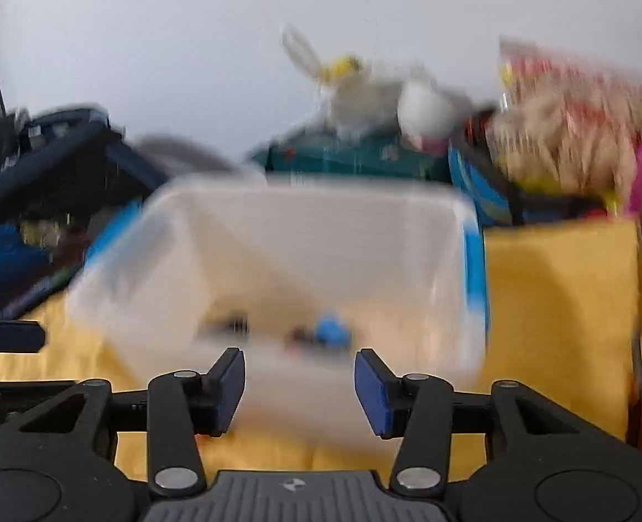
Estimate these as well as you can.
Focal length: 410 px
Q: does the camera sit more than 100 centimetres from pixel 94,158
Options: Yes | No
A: No
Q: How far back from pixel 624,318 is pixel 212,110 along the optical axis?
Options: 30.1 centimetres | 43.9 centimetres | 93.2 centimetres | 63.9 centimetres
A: 63.9 centimetres
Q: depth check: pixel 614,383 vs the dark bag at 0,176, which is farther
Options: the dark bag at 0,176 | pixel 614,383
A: the dark bag at 0,176
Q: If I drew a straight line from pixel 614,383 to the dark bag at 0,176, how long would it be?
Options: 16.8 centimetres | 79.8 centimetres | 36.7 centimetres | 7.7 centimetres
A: 79.8 centimetres
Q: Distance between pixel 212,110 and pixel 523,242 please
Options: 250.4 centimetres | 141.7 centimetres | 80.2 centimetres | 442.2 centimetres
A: 80.2 centimetres
